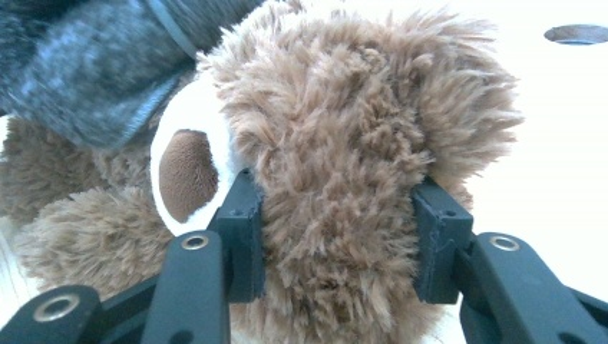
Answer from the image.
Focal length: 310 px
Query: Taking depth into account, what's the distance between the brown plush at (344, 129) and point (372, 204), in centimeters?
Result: About 2.0 centimeters.
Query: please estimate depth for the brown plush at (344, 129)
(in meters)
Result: About 0.080 meters.
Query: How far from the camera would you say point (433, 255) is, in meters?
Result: About 0.075 meters.
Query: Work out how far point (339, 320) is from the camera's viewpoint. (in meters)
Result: About 0.081 meters.
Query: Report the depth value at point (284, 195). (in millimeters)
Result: About 81 millimeters.
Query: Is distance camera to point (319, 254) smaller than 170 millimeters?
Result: Yep.
